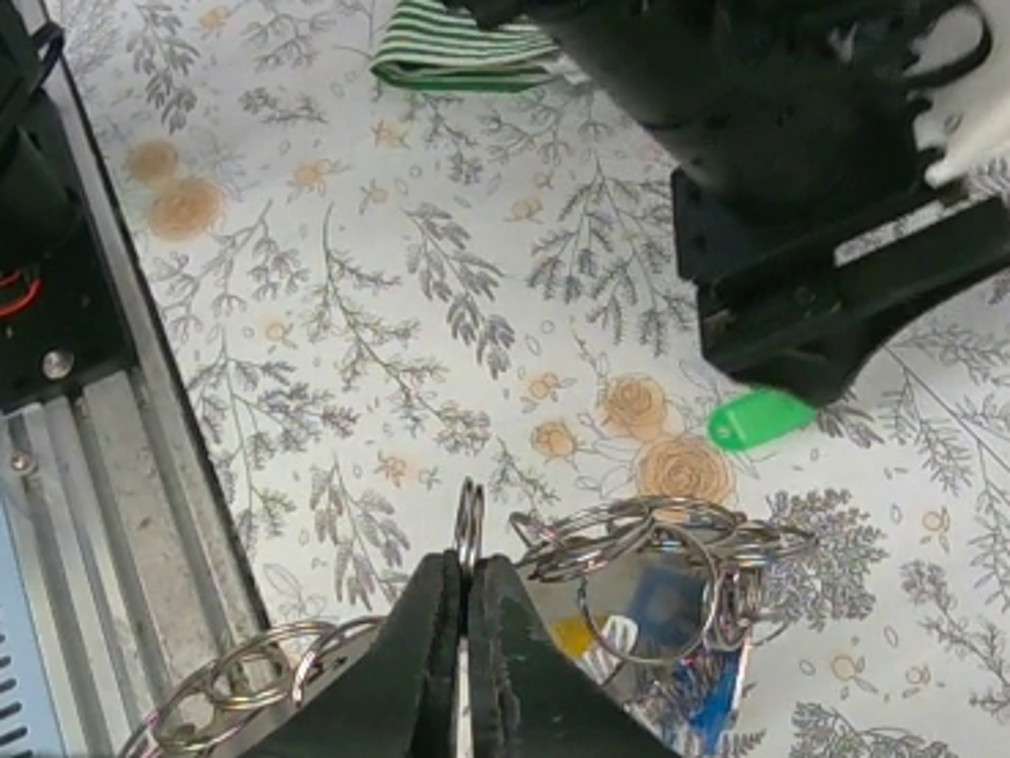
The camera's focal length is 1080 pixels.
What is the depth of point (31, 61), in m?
0.46
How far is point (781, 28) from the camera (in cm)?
26.0
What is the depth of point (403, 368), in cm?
49.1
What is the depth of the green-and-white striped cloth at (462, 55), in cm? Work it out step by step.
True size ≈ 8.2 cm
Endpoints: (391, 20), (526, 87)
Apparent size = √((526 - 391)² + (87 - 20)²) = 151 px
Depth = focal length × true size / apparent size = 1080 × 8.2 / 151 = 58.6 cm
